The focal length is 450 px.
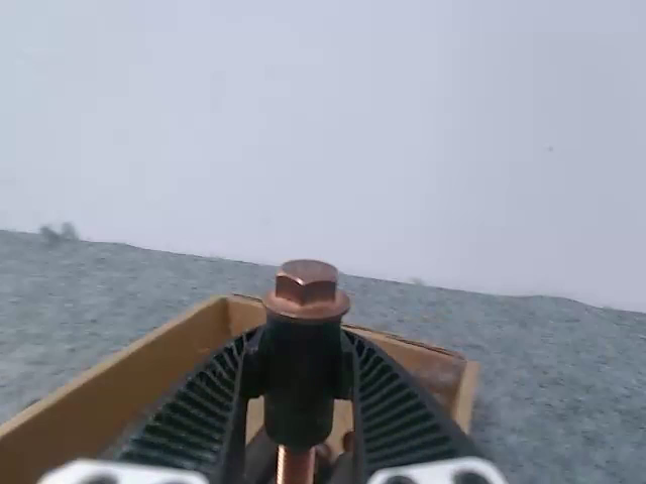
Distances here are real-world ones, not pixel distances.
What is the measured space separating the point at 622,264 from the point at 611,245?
20mm

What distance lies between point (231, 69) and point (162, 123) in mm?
86

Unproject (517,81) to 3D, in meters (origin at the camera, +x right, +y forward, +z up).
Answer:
(0.143, 0.357, 0.126)

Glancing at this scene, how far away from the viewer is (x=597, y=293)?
0.399 meters

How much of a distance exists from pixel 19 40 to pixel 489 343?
0.491m

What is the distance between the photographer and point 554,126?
1.188ft

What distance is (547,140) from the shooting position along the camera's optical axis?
36.7 centimetres

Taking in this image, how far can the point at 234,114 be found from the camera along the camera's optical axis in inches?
16.01

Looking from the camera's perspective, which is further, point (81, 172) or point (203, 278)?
point (81, 172)

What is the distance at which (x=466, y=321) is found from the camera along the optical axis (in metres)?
0.360

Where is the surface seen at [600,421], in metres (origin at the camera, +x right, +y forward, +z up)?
(0.148, 0.253, -0.099)

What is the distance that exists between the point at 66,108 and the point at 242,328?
311mm

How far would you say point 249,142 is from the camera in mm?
412

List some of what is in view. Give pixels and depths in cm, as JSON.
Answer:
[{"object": "cardboard box", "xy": [122, 394], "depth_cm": 21.2}, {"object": "dark sleeve", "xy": [300, 378], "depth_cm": 11.0}, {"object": "copper bolt", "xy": [305, 287], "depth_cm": 10.2}]

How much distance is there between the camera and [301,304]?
0.104m

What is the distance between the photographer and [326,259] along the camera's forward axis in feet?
1.429

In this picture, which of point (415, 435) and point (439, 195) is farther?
point (439, 195)

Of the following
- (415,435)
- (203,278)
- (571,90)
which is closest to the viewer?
(415,435)
